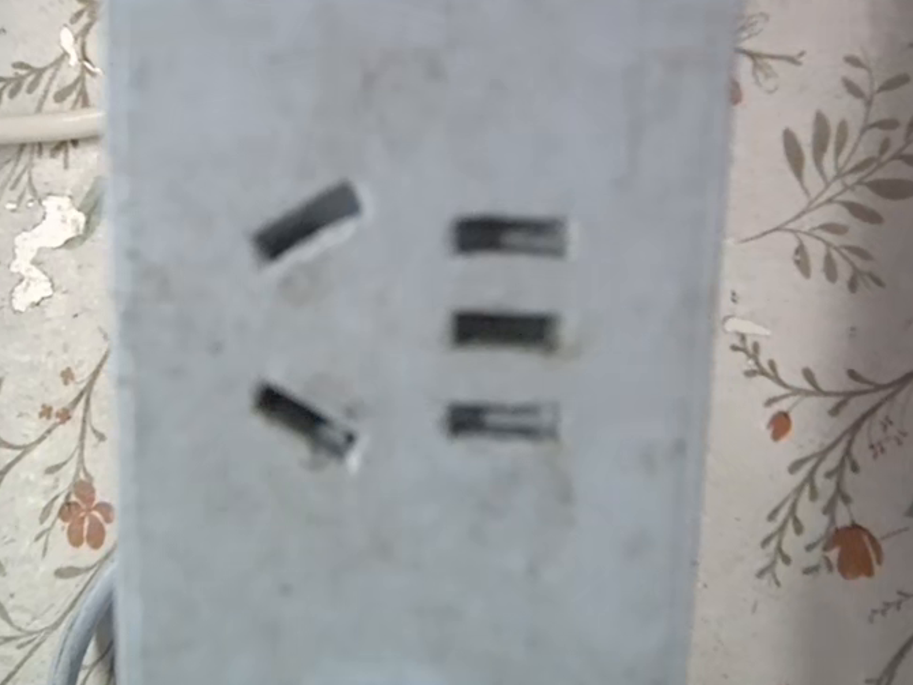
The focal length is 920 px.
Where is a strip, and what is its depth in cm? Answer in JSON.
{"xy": [412, 72], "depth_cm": 5.8}
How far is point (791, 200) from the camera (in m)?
0.22
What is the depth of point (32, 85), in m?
0.25
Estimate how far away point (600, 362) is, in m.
0.06
